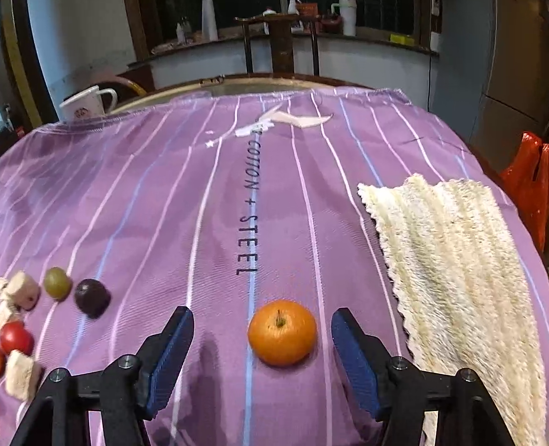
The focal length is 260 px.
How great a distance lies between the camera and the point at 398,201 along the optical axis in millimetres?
207

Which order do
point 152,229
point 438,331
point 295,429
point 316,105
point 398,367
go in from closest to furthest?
point 398,367 < point 295,429 < point 438,331 < point 152,229 < point 316,105

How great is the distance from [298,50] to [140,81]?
986mm

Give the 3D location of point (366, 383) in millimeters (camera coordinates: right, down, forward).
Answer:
(32, 53, 70)

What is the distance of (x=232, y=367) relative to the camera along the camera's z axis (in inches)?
4.84

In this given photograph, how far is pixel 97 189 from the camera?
0.254 metres

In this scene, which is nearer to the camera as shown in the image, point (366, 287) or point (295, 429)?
point (295, 429)

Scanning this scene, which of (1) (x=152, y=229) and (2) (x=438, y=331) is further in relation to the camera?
(1) (x=152, y=229)

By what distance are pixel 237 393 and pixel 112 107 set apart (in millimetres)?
593

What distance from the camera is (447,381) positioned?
60 millimetres

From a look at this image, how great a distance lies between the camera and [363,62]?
1.218 meters

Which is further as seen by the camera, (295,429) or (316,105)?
(316,105)

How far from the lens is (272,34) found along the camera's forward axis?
1.085m

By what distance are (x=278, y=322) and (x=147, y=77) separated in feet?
5.612

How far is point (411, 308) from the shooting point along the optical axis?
0.450 ft

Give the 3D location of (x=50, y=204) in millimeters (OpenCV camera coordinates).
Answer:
(-309, -33, 253)

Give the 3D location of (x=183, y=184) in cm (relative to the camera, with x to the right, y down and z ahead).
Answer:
(-9.0, -4.0, 24.3)

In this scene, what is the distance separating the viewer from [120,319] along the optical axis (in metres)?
0.140

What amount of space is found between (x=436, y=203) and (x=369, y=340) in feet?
0.513

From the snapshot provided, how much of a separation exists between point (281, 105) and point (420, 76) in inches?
55.89

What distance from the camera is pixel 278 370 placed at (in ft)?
0.400

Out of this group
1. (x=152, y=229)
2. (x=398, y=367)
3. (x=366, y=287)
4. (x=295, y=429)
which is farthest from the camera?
(x=152, y=229)

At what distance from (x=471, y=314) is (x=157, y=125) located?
1.513ft
